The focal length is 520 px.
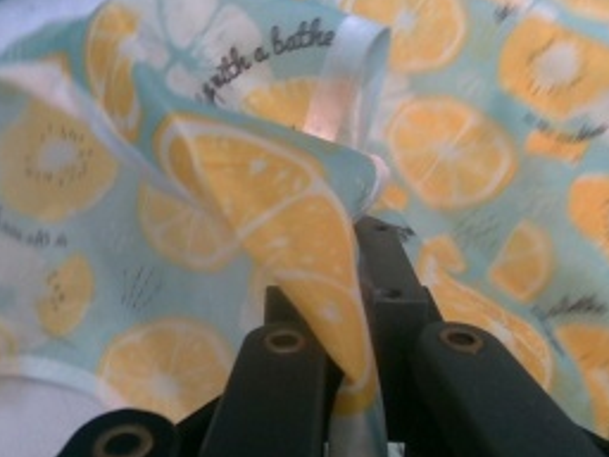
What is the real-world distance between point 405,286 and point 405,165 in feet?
0.406

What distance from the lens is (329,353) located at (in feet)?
0.248

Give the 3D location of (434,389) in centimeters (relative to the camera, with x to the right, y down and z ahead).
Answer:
(1.6, 2.0, 6.6)

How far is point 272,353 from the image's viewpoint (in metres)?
0.071

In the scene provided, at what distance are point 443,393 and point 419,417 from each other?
1.3 cm

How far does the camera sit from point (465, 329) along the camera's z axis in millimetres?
75

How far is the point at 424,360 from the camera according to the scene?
70 mm

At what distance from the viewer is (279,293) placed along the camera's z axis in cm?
8.6

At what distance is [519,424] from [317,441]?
0.022 metres

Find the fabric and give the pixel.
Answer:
(289,198)

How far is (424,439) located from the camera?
0.240 feet

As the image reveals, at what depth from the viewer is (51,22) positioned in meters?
0.258

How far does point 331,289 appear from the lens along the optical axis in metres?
0.082

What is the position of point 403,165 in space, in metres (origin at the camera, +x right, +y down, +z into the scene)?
(0.038, -0.025, 0.203)
